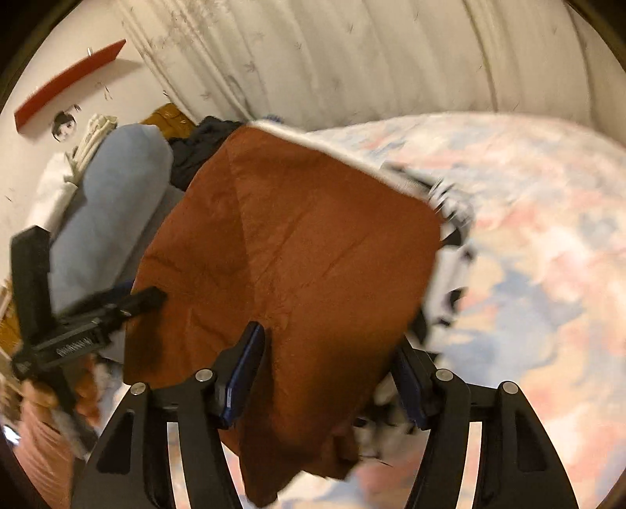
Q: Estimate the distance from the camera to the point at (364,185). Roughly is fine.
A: 14 centimeters, roughly.
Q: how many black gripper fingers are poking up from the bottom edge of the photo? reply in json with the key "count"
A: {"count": 2}
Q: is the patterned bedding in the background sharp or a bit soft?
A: it looks a bit soft and blurry.
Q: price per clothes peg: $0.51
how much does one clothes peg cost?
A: $0.51 each
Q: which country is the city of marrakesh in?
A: marrakesh is in morocco.
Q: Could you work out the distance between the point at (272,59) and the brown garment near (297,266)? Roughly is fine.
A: My estimate is 97 centimeters.
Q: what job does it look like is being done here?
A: handling or sorting clothes on a bed
